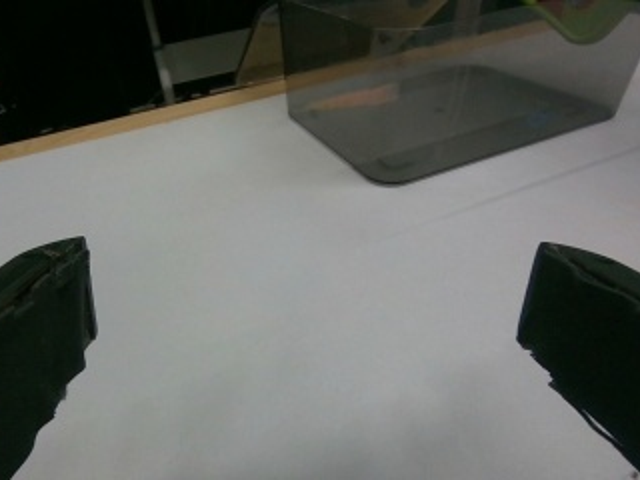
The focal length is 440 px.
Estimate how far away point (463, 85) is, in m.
0.262
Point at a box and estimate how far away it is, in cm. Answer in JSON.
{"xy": [435, 83], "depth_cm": 25.3}
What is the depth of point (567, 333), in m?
0.076
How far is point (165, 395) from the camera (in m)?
0.185
